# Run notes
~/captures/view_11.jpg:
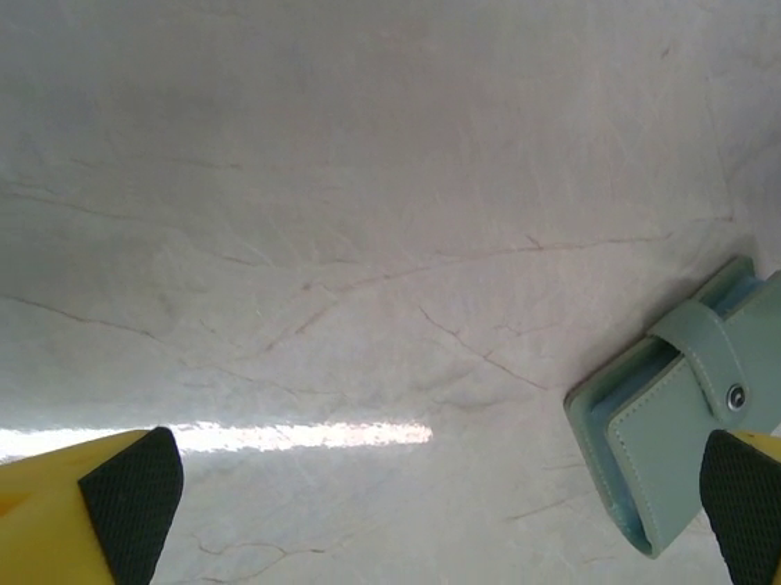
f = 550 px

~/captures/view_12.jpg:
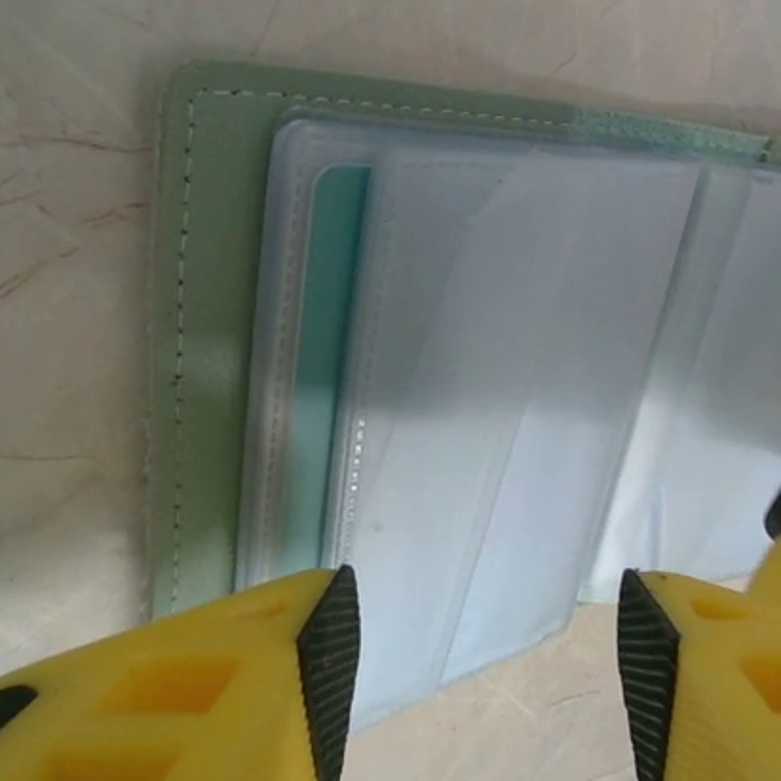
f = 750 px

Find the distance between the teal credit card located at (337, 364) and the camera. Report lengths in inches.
3.7 inches or so.
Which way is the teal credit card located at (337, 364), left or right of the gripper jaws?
The teal credit card located at (337, 364)? left.
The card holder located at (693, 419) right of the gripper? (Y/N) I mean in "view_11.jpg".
Y
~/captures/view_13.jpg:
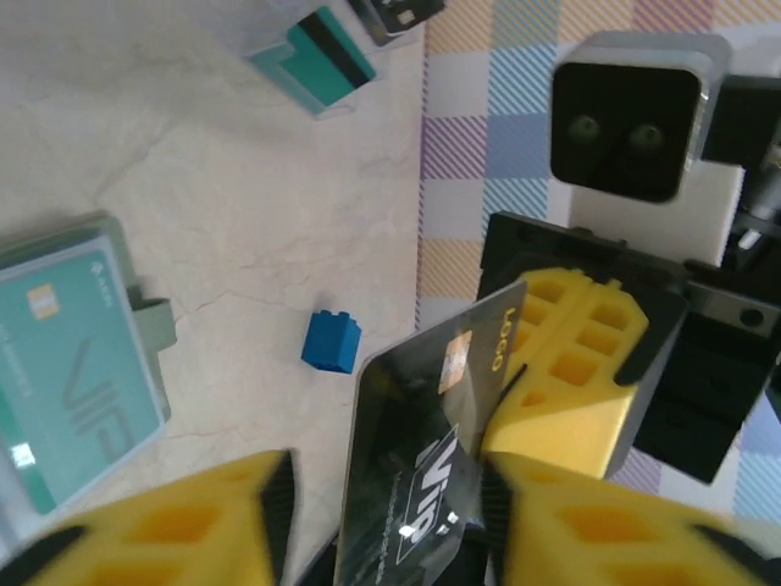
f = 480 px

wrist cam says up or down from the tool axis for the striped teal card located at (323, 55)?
Move the hand up.
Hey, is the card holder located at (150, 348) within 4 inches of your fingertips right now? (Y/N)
N
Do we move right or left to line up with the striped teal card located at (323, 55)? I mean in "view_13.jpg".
My answer: left.
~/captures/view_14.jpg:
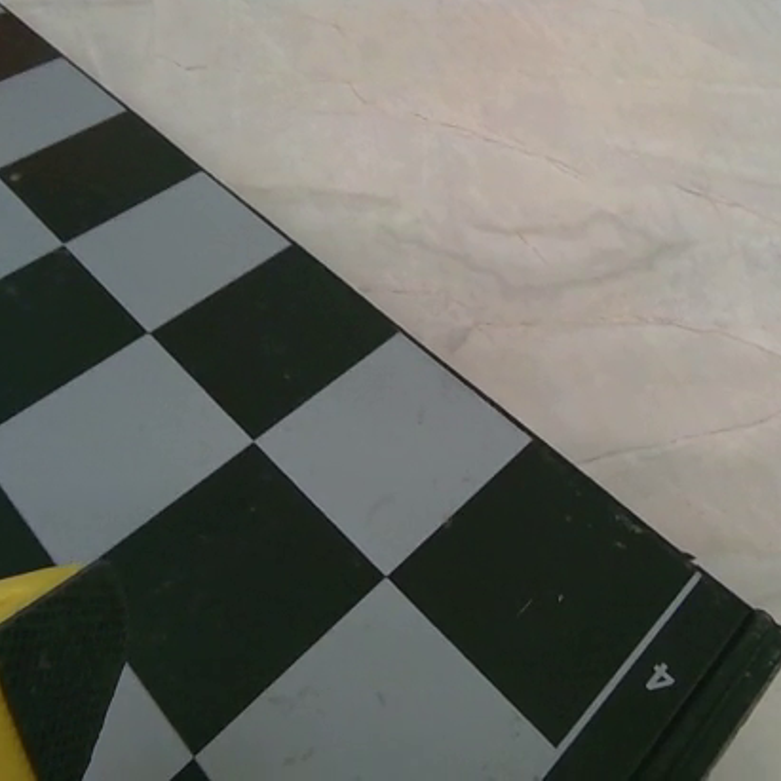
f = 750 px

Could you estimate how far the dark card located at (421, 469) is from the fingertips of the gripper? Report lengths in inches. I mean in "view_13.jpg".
I estimate 0.3 inches.
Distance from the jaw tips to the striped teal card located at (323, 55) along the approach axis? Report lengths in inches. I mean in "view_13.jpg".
About 10.5 inches.
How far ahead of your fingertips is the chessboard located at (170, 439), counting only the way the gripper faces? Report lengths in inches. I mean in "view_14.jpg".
Close to 2.3 inches.
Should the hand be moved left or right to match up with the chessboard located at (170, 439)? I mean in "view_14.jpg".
Easy: left.
